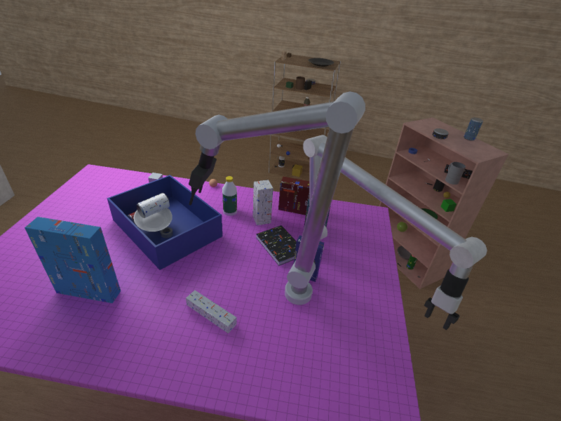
The range from the camera to the bottle near 229,197 is 5.2 ft.
In this image, the depth of the box near 75,258 is roughly 3.6 ft.
The depth of the spot at 292,209 is 5.5 ft.
The bottle near 229,197 and the box near 75,258 are 2.2 ft apart.
The image puts the spot at 348,341 at a depth of 3.8 ft.
The spot at 75,378 is at a depth of 3.3 ft.
The distance separating the spot at 405,328 and the spot at 292,209 is roughly 2.4 ft.
